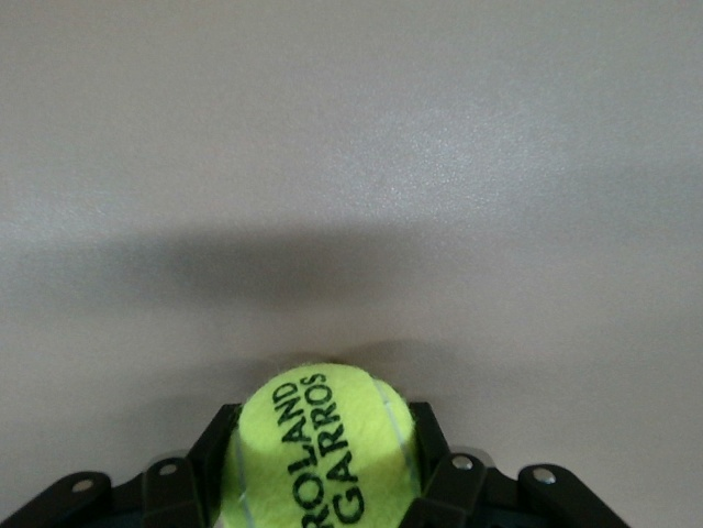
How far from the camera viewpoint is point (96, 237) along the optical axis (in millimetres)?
163

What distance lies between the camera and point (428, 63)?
0.155 meters

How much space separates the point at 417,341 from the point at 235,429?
0.074 meters

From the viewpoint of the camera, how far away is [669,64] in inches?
6.11

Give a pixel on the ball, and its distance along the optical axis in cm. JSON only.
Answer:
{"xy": [319, 453], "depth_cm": 11.5}

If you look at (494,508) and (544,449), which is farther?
(544,449)

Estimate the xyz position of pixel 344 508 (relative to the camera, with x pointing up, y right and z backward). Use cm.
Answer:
(-6.2, -0.2, -10.9)

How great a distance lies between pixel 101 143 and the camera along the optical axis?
159 millimetres

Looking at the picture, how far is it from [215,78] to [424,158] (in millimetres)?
83

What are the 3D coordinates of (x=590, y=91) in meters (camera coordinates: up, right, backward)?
(0.065, 0.088, -0.156)

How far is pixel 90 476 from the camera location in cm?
10.7

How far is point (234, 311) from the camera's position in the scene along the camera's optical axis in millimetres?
166

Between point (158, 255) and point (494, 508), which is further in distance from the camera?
point (158, 255)

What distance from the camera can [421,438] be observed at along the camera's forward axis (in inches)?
5.11

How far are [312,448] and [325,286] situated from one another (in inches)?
2.54

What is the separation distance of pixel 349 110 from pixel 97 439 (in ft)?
0.542

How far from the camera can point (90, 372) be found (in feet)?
0.553
